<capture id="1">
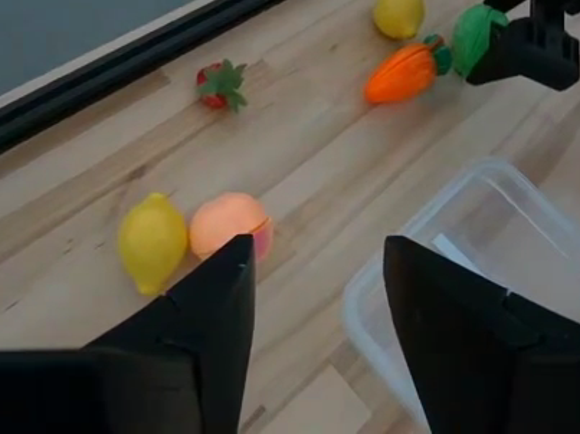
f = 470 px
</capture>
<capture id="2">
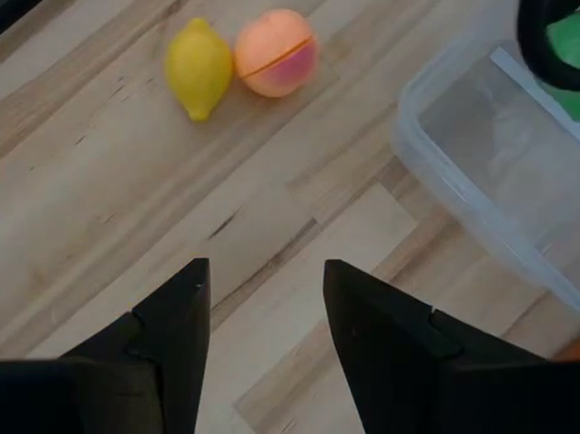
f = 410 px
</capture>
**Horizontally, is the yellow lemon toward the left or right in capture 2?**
Left.

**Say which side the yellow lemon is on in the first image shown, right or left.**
Right.

